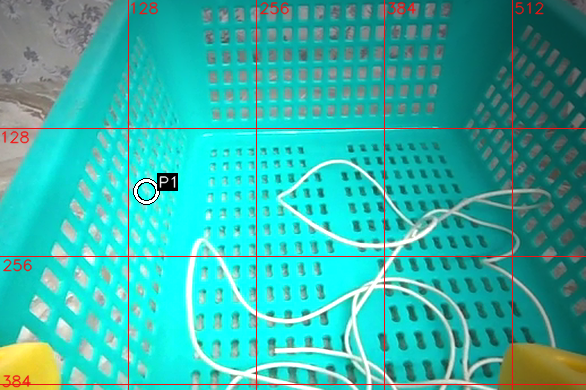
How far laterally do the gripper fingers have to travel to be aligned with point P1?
I'd say 6.7 cm to the left.

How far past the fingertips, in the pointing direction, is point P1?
Looks like 14.2 cm.

